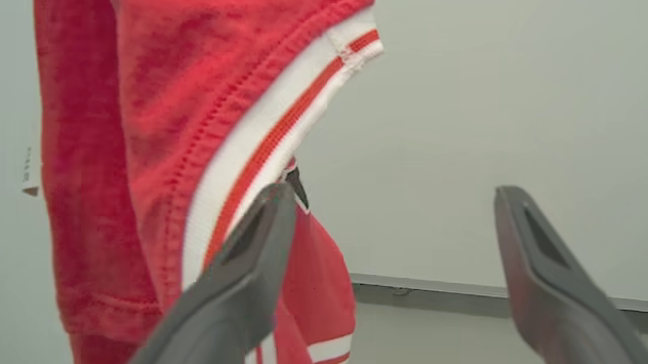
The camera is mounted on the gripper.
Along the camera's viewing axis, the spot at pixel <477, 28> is 65.9 cm out.
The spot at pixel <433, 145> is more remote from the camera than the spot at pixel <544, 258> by 67.4 cm.
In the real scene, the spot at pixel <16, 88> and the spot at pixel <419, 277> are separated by 66.5 cm, point to point.
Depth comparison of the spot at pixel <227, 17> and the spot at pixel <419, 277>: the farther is the spot at pixel <419, 277>.
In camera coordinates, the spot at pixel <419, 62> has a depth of 71.2 cm.
